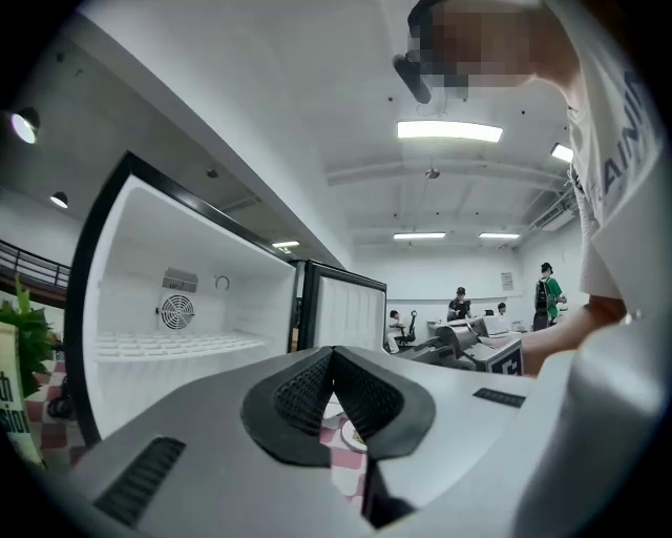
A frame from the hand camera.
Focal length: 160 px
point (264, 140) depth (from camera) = 120cm.
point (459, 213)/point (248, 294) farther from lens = Point (459, 213).
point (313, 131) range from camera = 194cm.
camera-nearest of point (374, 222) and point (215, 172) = Point (215, 172).
